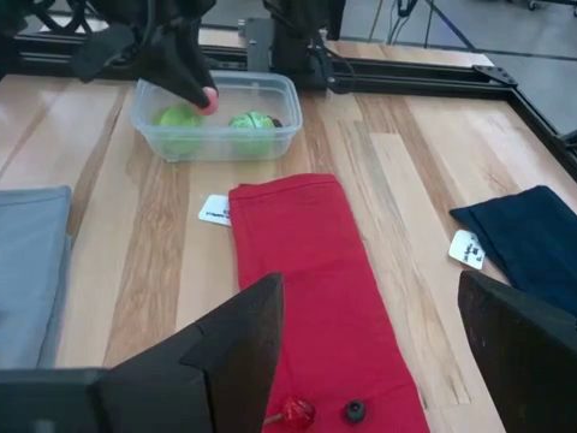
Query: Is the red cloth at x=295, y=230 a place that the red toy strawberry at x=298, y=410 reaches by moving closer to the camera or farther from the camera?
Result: Farther.
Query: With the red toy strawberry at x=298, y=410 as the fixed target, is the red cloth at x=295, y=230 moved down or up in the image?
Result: Down.
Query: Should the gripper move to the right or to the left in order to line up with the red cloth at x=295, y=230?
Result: Left.
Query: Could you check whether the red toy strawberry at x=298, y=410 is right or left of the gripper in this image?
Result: Left.
